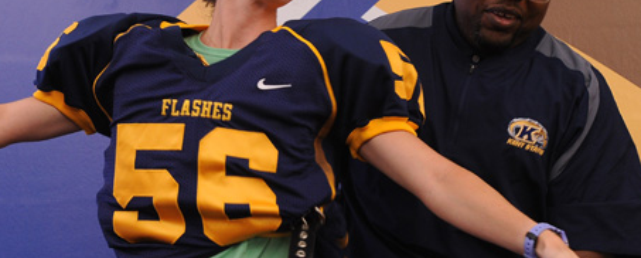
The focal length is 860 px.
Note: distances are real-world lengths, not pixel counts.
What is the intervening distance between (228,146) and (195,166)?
0.06 meters

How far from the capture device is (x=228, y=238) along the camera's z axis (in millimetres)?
1206

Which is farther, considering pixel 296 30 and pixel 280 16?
pixel 280 16

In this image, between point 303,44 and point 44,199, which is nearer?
point 303,44

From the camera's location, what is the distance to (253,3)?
1435 millimetres

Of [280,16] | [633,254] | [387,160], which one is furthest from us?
[280,16]

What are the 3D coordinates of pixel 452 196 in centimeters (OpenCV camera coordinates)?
(17, 9, 115)

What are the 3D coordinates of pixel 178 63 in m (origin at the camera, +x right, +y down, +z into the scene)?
(-0.22, -0.10, 1.31)

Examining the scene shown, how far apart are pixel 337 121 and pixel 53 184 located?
1195mm

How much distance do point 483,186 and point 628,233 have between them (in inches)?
18.0

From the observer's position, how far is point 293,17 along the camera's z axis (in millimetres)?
2117

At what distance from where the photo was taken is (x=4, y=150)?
228 cm

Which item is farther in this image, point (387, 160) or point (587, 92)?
point (587, 92)

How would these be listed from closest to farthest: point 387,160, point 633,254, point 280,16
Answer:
point 387,160
point 633,254
point 280,16

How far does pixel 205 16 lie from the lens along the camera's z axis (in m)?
2.20

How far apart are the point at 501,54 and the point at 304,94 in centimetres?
50

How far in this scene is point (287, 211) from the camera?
1.20 m

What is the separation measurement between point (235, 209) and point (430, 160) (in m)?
0.28

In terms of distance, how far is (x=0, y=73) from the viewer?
7.63 ft

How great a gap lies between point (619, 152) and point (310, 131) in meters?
0.60

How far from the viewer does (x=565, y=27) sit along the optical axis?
76.0 inches

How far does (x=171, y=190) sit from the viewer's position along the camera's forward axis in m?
1.21

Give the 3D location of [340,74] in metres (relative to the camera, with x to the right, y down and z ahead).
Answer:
(0.03, -0.08, 1.26)
